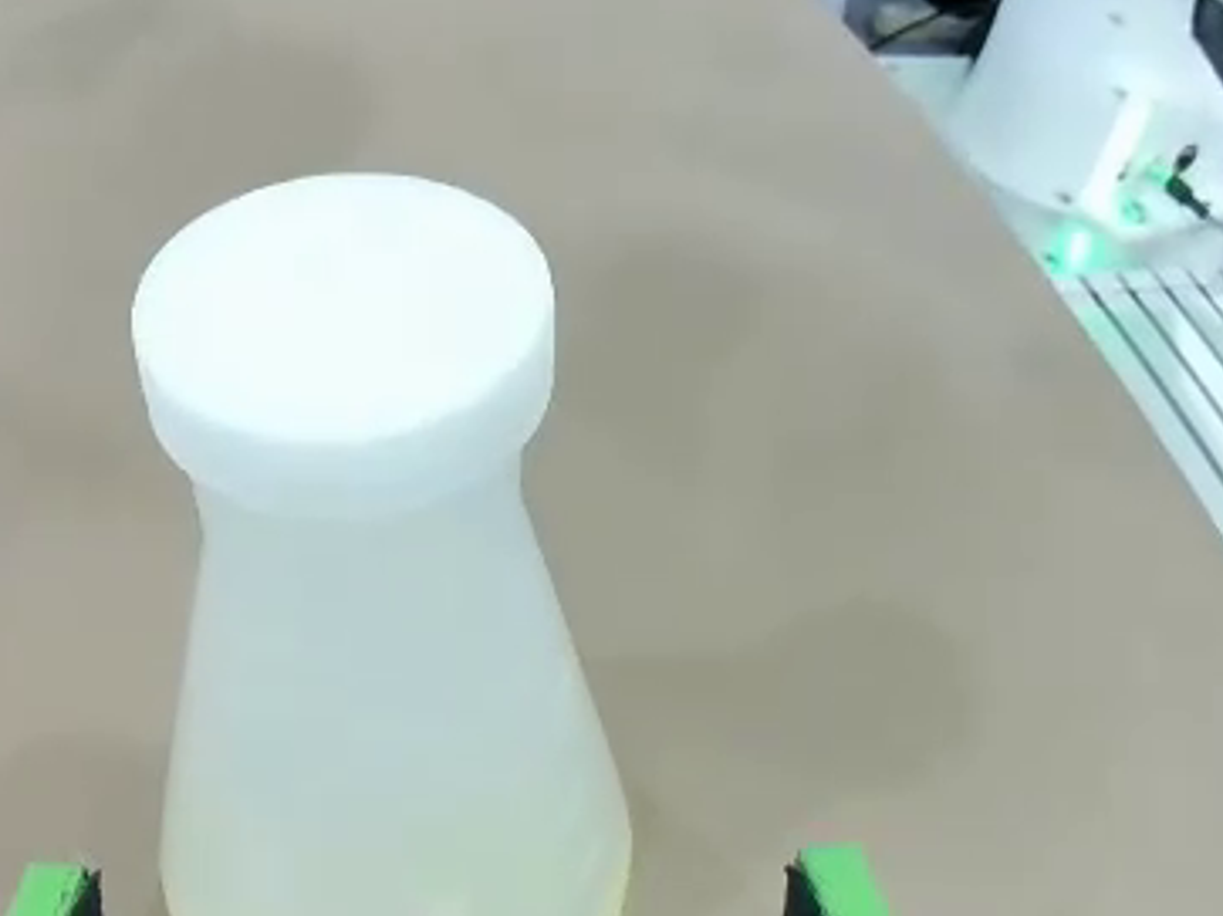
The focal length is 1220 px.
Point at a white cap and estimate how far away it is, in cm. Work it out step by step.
Location: (339, 329)
Edges: (136, 346), (552, 346)
Apparent size = 552 - 136 = 416 px
Actual size ~ 4.8 cm
Depth = focal length * actual size / apparent size = 1220 * 4.8 / 416 = 14.1 cm
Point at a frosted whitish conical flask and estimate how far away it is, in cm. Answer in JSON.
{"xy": [393, 802], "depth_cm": 18.1}
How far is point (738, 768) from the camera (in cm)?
29.1
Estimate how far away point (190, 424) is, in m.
0.134
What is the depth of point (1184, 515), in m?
0.342
